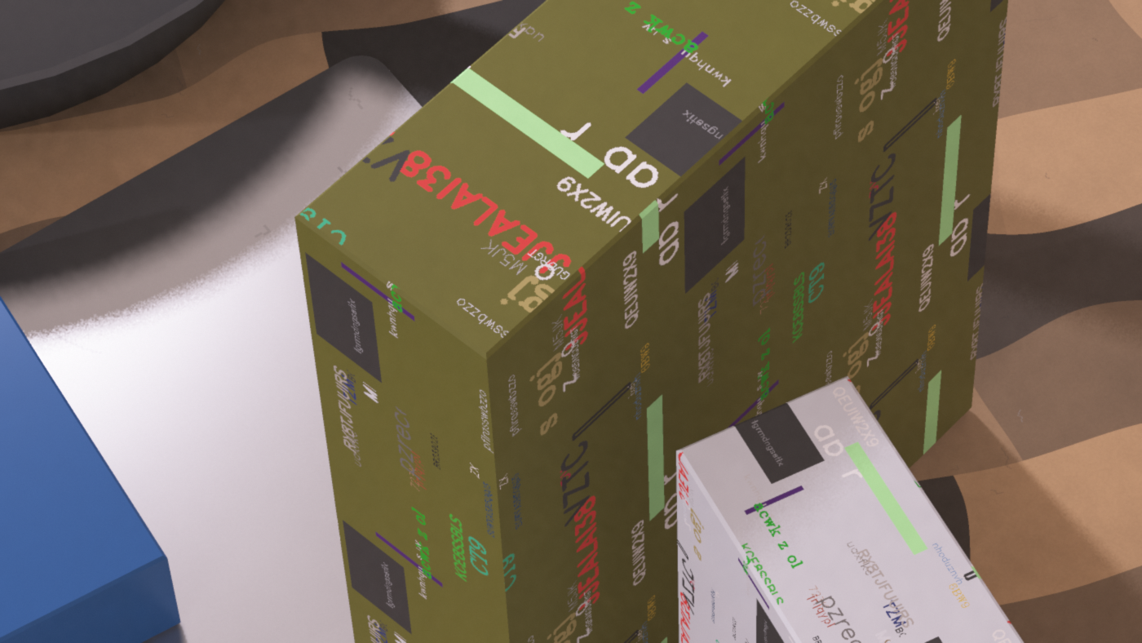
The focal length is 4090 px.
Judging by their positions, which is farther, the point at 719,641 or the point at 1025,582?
the point at 1025,582

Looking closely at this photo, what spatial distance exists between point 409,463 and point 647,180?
0.284 feet

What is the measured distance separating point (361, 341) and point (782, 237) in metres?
0.100

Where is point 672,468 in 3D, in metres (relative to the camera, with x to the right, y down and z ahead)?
(0.023, 0.033, 0.910)

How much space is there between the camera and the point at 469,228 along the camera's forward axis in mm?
824

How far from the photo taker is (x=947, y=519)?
1022 mm

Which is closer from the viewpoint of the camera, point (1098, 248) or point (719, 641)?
point (719, 641)

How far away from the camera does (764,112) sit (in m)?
0.841

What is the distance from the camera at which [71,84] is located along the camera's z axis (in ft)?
3.526

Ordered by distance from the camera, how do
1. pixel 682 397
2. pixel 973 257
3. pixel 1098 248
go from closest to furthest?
1. pixel 682 397
2. pixel 973 257
3. pixel 1098 248

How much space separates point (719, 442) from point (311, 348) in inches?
9.91

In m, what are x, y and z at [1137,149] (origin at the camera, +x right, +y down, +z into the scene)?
(0.150, -0.046, 1.087)

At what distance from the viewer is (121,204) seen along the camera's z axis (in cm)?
108.5

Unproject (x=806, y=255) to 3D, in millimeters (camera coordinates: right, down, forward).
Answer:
(52, -14, 901)

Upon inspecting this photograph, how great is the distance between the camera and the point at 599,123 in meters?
0.838

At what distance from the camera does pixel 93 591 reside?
979mm

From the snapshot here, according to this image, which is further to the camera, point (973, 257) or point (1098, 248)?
point (1098, 248)

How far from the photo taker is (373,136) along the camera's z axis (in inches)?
43.15

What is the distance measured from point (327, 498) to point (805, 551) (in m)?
0.245

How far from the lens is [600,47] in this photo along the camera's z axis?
850mm

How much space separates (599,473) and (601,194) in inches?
3.10

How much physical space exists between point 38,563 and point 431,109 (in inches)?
7.93

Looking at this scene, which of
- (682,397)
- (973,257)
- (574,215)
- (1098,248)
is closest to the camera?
(574,215)
